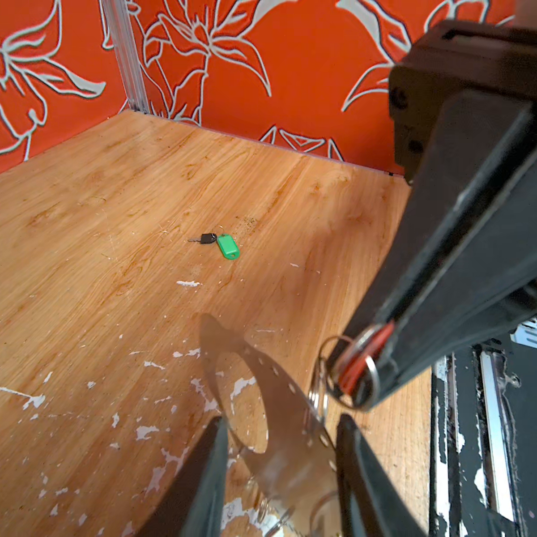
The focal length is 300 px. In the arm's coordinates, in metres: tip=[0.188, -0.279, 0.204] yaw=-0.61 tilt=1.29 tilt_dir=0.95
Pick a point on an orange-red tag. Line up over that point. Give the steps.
Orange-red tag: pixel (354, 368)
Going straight down, the gripper lands at: (267, 531)
Error right in the picture ~ 0.017 m
Error up in the picture ~ 0.002 m
Picture right, in the arm's axes = (cos(yaw), sin(yaw)) = (cos(-0.61), sin(-0.61)) = (0.820, -0.573)
Picture up, in the arm's axes = (-sin(yaw), cos(yaw)) = (0.573, 0.820)
Move = error right * picture right + error up * picture up = 0.017 * (0.820, -0.573) + 0.002 * (0.573, 0.820) = (0.015, -0.008) m
Goal = tip + move = (0.188, -0.279) + (0.015, -0.008) = (0.203, -0.287) m
Length of the move = sqrt(0.015**2 + (-0.008)**2) = 0.017 m
Lined up to begin with (within 0.02 m)? 0.017 < 0.02, so yes
